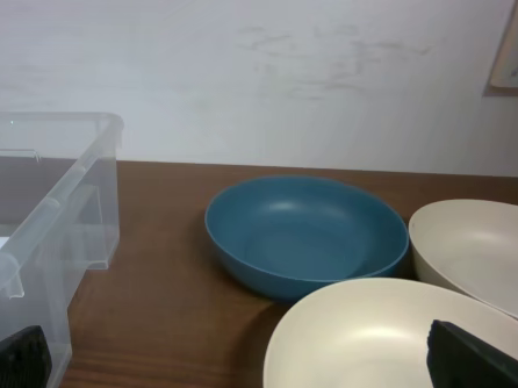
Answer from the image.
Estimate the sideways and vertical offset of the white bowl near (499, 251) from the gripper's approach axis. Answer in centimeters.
30 to the right, 14 down
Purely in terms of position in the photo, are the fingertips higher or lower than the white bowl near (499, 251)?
lower
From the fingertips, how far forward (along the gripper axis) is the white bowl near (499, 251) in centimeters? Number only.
29
